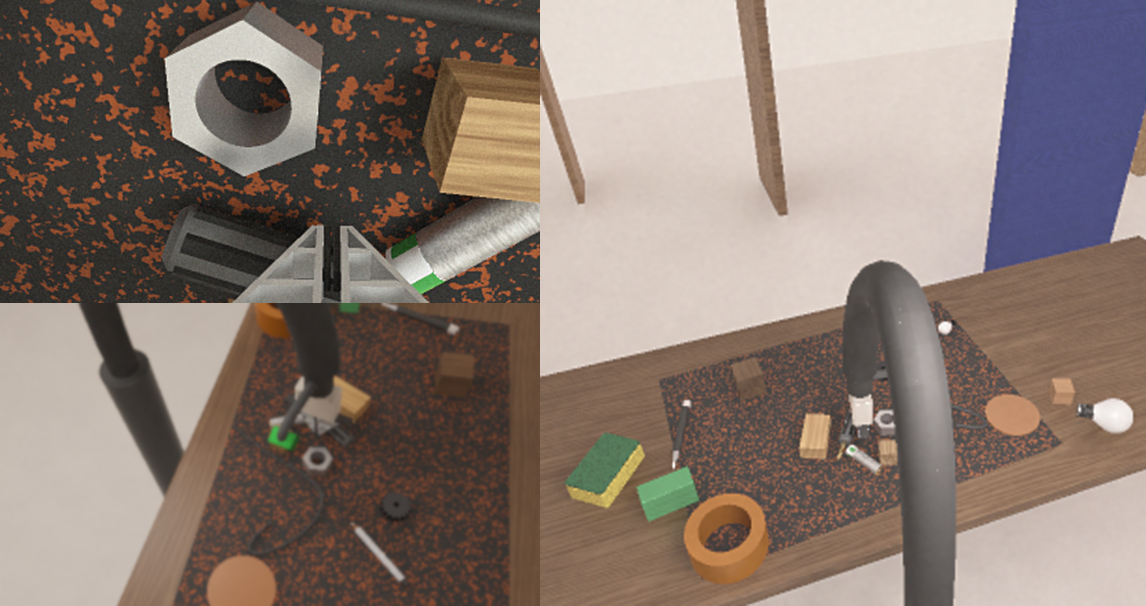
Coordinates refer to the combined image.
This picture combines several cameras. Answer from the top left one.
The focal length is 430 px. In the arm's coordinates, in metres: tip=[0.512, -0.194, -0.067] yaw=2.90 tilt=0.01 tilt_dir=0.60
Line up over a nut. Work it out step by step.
Nut: at (233, 124)
Going straight down, the gripper lands at: (332, 205)
Error right in the image ≈ -0.029 m
Error up in the image ≈ 0.037 m
Image right, in the arm's axes = (cos(yaw), sin(yaw)) = (cos(2.90), sin(2.90)) = (-0.971, 0.239)
Image up, in the arm's axes = (-sin(yaw), cos(yaw)) = (-0.239, -0.971)
Move = error right × image right + error up × image up = -0.029 × (-0.971, 0.239) + 0.037 × (-0.239, -0.971) = (0.019, -0.043) m
Target = tip + move = (0.512, -0.194) + (0.019, -0.043) = (0.531, -0.237) m
Distance to move = √(0.019² + (-0.043)²) = 0.047 m
Lined up before moving (within 0.02 m)? 0.047 ≥ 0.02, so no
